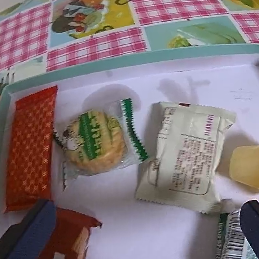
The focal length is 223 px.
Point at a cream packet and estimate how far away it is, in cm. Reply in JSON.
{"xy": [185, 155], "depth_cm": 16.2}
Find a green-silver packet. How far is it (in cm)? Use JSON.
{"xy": [239, 256], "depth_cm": 12.2}
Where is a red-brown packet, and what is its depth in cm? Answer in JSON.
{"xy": [64, 250], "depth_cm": 13.6}
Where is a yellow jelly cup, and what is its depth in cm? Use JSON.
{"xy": [254, 166], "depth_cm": 14.3}
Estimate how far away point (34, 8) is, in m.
0.293
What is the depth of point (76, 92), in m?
0.217
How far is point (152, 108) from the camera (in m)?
0.203
